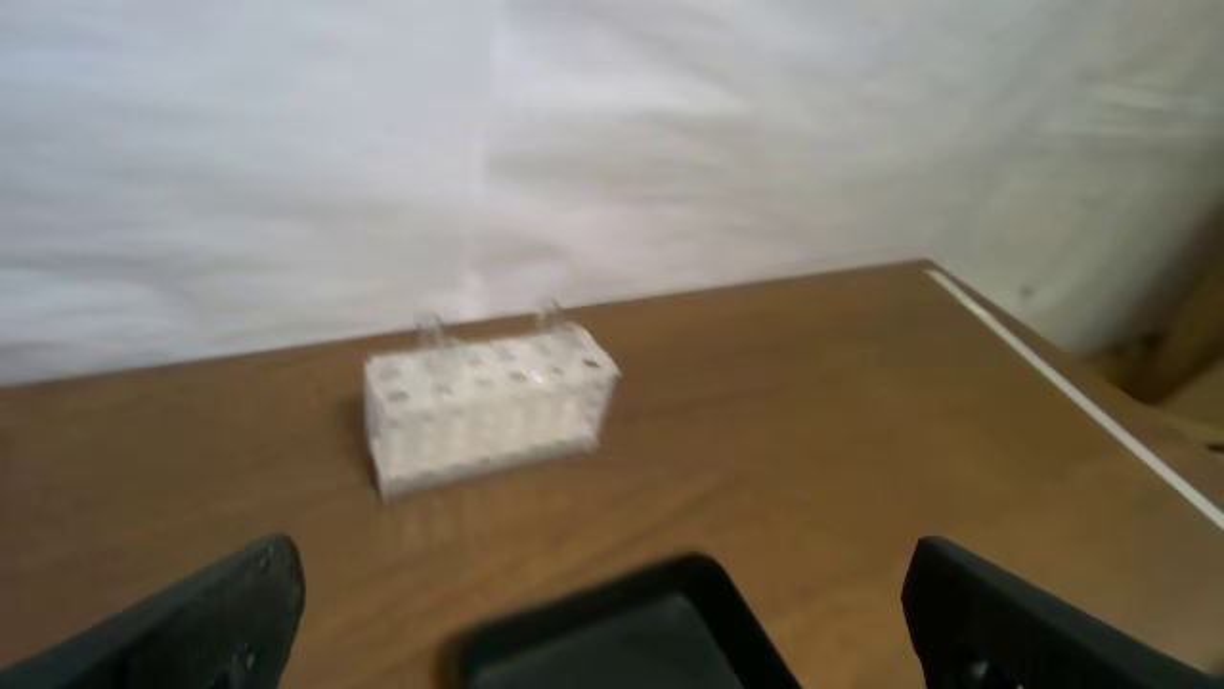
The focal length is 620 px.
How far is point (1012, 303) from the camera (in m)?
1.250
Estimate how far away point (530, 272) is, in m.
0.640
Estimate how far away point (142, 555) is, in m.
0.393
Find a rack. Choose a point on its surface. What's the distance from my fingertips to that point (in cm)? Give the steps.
Where the fingertips would meet: at (599, 575), depth ≈ 9.6 cm
Rack: at (490, 406), depth ≈ 45.3 cm
Forward = object depth − fingertip depth = 45.3 − 9.6 = 35.7 cm
Right of the fingertips ≈ -7.9 cm
Down from the fingertips ≈ 0.9 cm
Distance = √(forward² + right² + down²) = √(35.7² + (-7.9)² + 0.9²) = 36.6 cm
